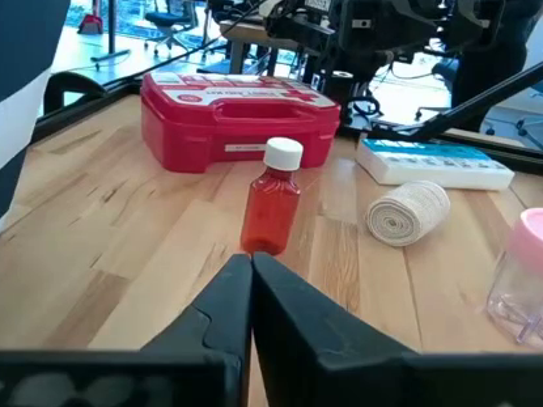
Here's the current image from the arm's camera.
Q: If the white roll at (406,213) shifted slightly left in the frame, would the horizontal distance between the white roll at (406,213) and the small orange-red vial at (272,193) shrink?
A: yes
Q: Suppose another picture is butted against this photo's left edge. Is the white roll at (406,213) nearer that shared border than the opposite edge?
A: no
